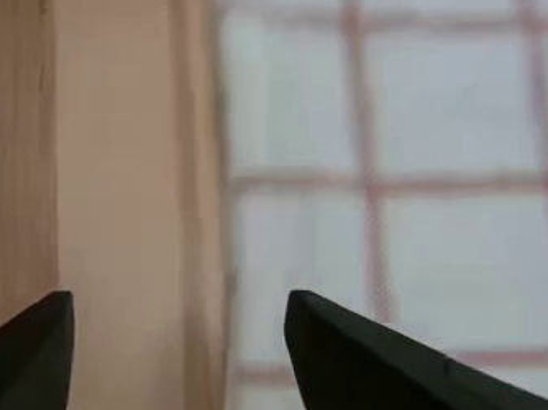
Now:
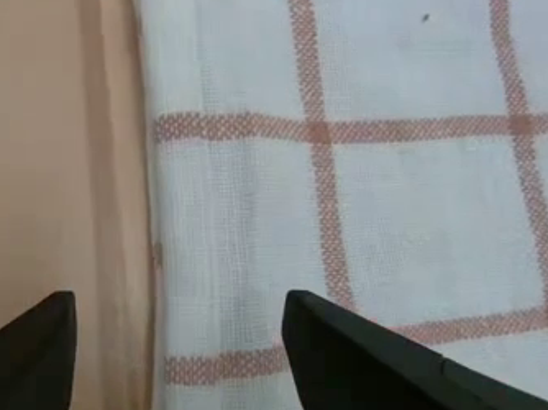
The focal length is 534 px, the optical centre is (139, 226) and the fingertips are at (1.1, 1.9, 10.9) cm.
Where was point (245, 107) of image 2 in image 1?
[308, 166]
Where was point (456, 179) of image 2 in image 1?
[494, 230]
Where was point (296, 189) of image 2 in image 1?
[349, 234]
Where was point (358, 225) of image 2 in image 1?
[403, 267]
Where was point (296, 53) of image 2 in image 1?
[352, 121]
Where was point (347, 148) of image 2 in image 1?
[395, 201]
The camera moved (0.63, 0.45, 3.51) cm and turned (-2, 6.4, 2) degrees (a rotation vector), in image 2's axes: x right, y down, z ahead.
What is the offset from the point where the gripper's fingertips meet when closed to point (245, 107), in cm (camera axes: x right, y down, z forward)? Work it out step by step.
Match in image 1: (308, 166)
Lens distortion: small
Without the rotation = (308, 166) rotated by (2, -6.4, -2) degrees = (243, 144)
Disparity in y = 144 − 107 = 37 px
Pixels from centre = 144 − 226 = -82 px
Depth = (focal length × move down − pixels from centre × move ahead) ÷ disparity = (534 × 0.45 − (-82) × 3.51) ÷ 37 = (240.3 − (-287.82)) ÷ 37 = 528.12 ÷ 37 = 14.3 cm
Right of the camera = (x − centre x) × depth ÷ focal length = (245 − 139) × 14.3 ÷ 534 = 2.8 cm
Down from the camera = (y − centre y) × depth ÷ focal length = (107 − 226) × 14.3 ÷ 534 = -3.2 cm
From the fingertips = (right, down, depth) − fingertips = (2.8, -3.2, 14.3) − (1.1, 1.9, 10.9) = (1.7, -5.1, 3.4) cm
Would the fingertips close on that exact spot? no
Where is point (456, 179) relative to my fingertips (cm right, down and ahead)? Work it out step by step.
Match in image 1: (494, 230)
Lens distortion: small
Without the rotation = (494, 230) rotated by (2, -6.4, -2) degrees = (413, 201)
Disparity in x = 413 − 456 = -43 px
Pixels from centre = 413 − 139 = 274 px
Depth = (focal length × move right − pixels from centre × move ahead) ÷ disparity = (534 × 0.63 − 274 × 3.51) ÷ (-43) = (336.42 − 961.74) ÷ (-43) = -625.32 ÷ (-43) = 14.5 cm
Right of the camera = (x − centre x) × depth ÷ focal length = (456 − 139) × 14.5 ÷ 534 = 8.6 cm
Down from the camera = (y − centre y) × depth ÷ focal length = (179 − 226) × 14.5 ÷ 534 = -1.3 cm
From the fingertips = (right, down, depth) − fingertips = (8.6, -1.3, 14.5) − (1.1, 1.9, 10.9) = (7.5, -3.2, 3.6) cm
Would the fingertips close on that exact spot? no
